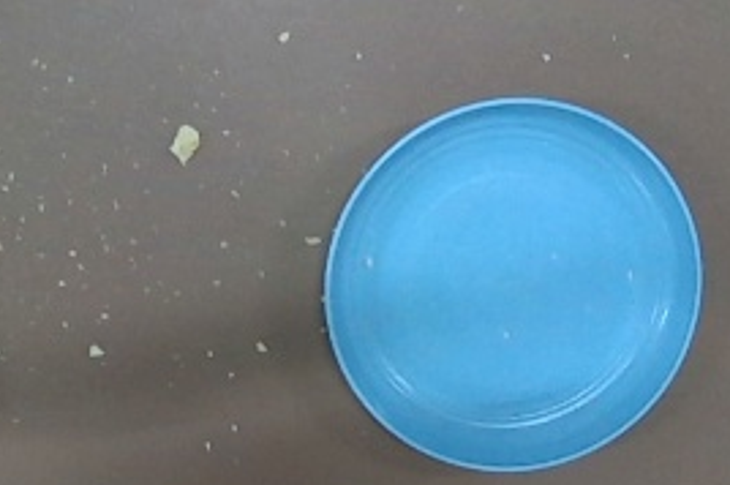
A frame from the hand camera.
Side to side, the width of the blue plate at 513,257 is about 198 mm.
